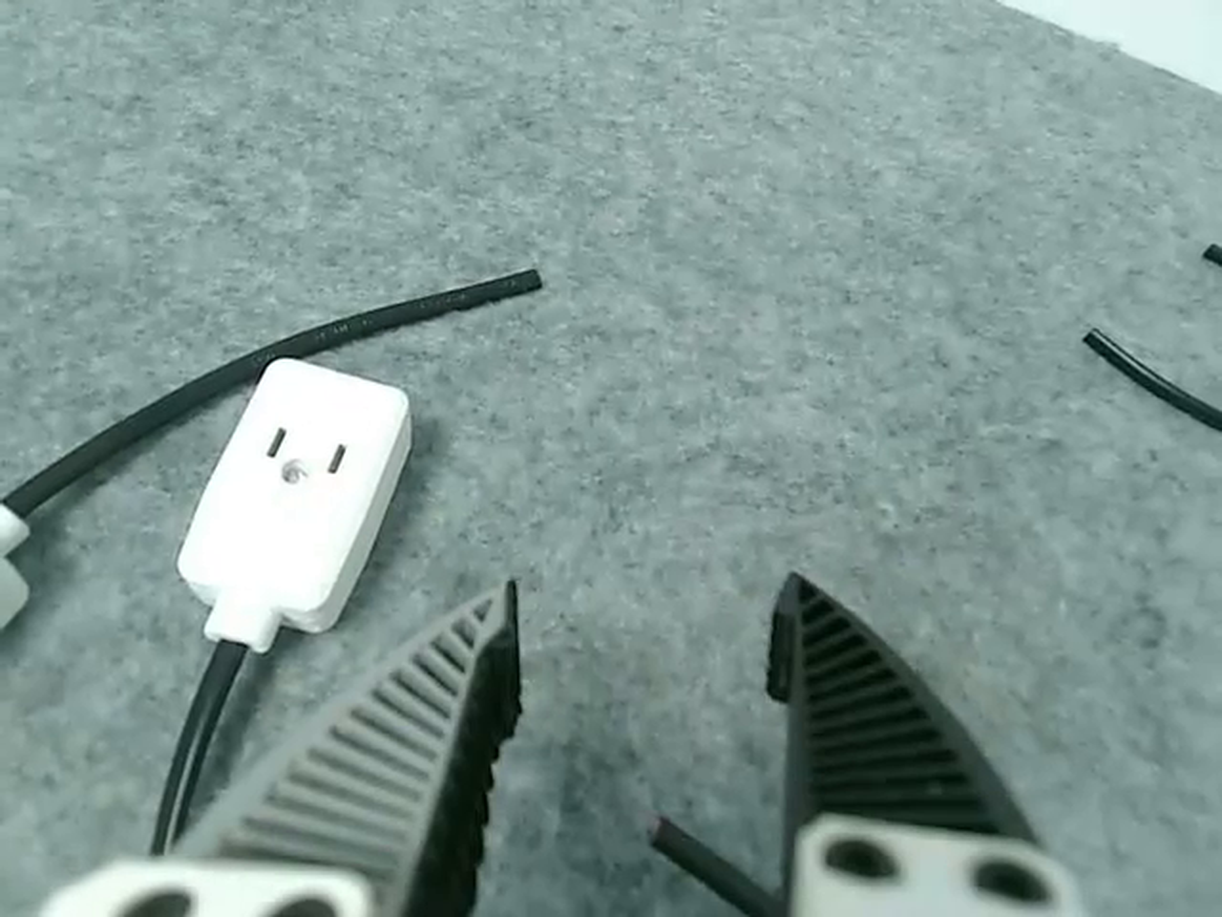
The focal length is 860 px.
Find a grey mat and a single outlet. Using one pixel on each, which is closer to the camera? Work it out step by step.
Grey mat: at (862, 287), depth: about 24.0 cm
Single outlet: at (294, 499), depth: about 15.9 cm
Comparison: 15.9 < 24.0
Closer: single outlet
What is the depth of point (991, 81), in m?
0.30
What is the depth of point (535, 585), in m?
0.18
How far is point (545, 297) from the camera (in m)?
0.22
